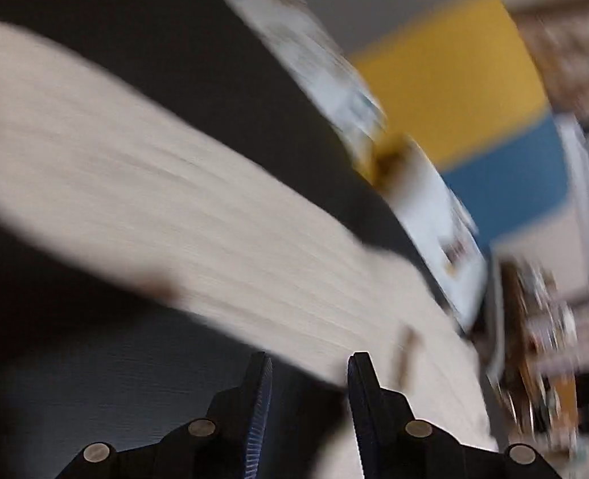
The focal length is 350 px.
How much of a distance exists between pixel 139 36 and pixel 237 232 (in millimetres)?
169

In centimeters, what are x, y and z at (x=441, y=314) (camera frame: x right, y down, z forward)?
(20.7, 10.3, 45.2)

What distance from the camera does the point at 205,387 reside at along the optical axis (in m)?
0.169

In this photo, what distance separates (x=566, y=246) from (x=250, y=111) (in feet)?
5.425

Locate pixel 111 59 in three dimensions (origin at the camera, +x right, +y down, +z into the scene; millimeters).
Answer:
(-121, -121, 186)

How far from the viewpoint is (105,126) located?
0.559ft

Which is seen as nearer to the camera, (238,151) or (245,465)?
(245,465)

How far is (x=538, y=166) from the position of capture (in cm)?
89.0

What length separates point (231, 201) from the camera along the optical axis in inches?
9.14

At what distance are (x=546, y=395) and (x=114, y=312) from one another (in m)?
2.241

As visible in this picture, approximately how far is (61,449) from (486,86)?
3.423ft

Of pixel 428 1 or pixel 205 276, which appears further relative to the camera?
pixel 428 1

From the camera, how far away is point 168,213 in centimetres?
18.9

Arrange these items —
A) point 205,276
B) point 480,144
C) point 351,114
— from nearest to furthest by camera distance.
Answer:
1. point 205,276
2. point 351,114
3. point 480,144

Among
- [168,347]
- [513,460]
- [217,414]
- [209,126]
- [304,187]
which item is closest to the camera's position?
[513,460]

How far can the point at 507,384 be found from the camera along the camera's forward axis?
4.410 ft

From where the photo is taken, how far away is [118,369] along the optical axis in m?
0.138

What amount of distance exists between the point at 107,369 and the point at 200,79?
0.711 feet

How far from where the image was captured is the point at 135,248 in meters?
0.166

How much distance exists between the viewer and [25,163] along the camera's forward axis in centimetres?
12.9

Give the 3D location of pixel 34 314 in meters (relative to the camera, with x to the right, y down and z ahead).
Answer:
(-0.111, 0.029, 0.116)

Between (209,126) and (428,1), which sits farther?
(428,1)

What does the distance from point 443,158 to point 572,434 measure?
2497mm
